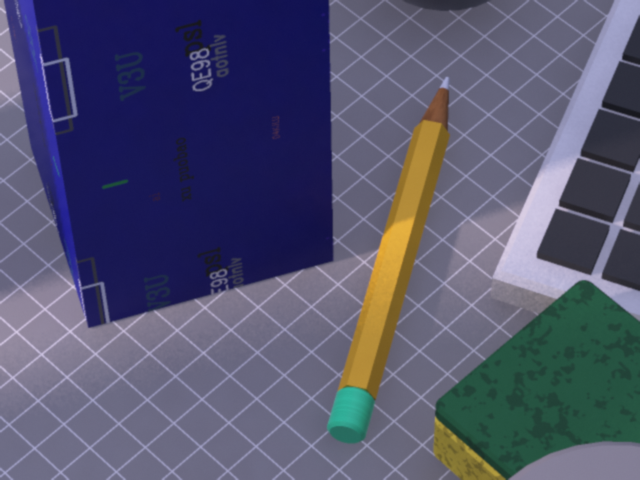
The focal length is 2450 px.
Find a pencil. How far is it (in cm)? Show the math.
Location: (391, 274)
Edges: (377, 254), (413, 265)
Size in pixels = sqrt((413 - 377)^2 + (265 - 254)^2) = 38 px
True size: about 1.1 cm
Distance from the camera = focal length * true size / size in pixels = 2450 * 1.1 / 38 = 70.9 cm
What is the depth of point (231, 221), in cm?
66.6
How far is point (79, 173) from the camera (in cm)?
62.8
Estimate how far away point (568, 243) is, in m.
0.680
